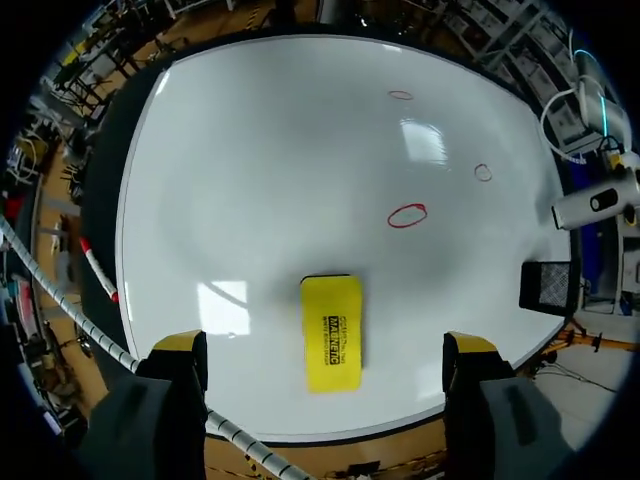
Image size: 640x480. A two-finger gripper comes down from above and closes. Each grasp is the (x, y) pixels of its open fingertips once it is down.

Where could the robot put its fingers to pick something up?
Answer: [[291, 334], [367, 330]]

